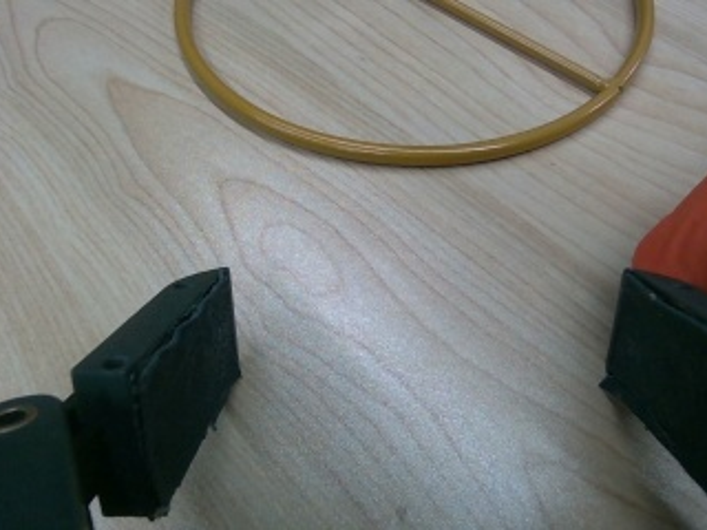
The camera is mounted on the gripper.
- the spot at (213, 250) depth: 119mm
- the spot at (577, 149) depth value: 128mm
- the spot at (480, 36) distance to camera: 153mm
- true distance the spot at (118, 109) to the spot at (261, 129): 45mm
